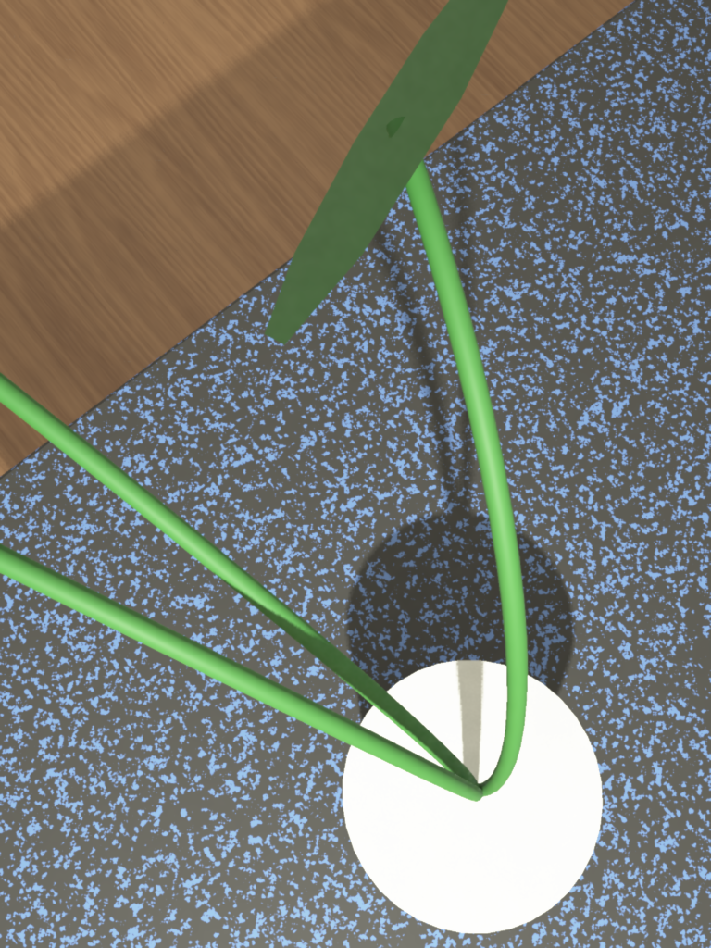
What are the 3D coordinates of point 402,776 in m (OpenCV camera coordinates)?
(0.015, 0.095, 0.308)

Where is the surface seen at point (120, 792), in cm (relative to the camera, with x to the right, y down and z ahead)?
(-9.0, 12.2, 37.5)

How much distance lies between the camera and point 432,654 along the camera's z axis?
1.281 ft

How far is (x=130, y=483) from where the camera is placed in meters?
0.168

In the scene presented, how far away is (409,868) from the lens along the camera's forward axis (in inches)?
11.86

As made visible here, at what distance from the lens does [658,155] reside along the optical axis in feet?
1.471

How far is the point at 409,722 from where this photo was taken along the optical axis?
0.671 feet

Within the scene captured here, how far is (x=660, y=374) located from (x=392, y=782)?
0.217 meters

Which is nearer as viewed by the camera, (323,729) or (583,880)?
(323,729)

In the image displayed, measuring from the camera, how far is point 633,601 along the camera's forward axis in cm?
39.7

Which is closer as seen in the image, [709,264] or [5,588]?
[5,588]

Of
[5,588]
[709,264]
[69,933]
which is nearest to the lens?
[69,933]

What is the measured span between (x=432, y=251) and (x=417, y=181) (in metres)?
0.011

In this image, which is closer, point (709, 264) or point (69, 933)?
point (69, 933)

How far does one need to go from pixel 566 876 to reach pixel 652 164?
0.312 metres

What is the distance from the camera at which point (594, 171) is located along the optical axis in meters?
0.446

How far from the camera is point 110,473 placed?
0.167m

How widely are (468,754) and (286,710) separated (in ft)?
0.522

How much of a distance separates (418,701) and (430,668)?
1.1 centimetres

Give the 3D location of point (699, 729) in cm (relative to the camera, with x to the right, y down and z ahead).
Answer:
(13.6, 10.1, 38.5)

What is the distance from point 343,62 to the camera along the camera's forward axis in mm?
1158

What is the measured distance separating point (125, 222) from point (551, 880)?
0.954 metres

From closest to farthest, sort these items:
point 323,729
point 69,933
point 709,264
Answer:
point 323,729 < point 69,933 < point 709,264
